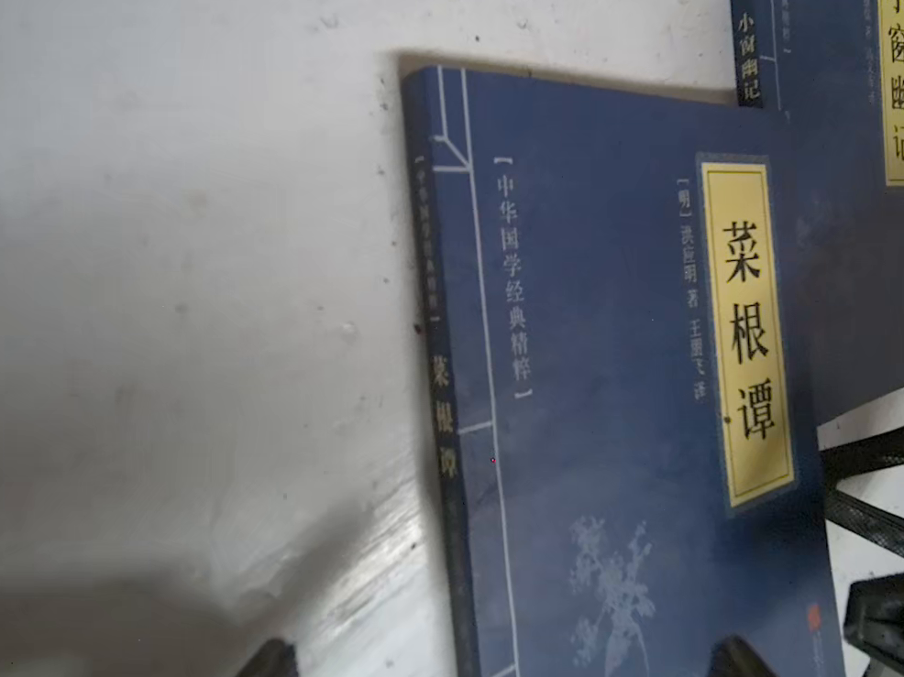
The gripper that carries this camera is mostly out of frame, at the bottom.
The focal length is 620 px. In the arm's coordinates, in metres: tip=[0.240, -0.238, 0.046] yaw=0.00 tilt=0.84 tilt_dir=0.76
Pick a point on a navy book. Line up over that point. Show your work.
Navy book: pixel (616, 311)
Going straight down, the gripper lands at: (378, 600)
Offset right in the picture: about 0.058 m
Offset up in the picture: about 0.056 m
Picture right, in the arm's axes = (cos(yaw), sin(yaw)) = (cos(0.00), sin(0.00)) = (1.000, 0.000)
Picture up, in the arm's axes = (-sin(yaw), cos(yaw)) = (0.000, 1.000)
Move = offset right * picture right + offset up * picture up = 0.058 * (1.000, 0.000) + 0.056 * (0.000, 1.000) = (0.058, 0.056) m
New position = tip + move = (0.240, -0.238) + (0.058, 0.056) = (0.298, -0.182) m
Length of the move = sqrt(0.058^2 + 0.056^2) = 0.081 m
Already lined up (within 0.02 m)? 0.081 >= 0.02, so no
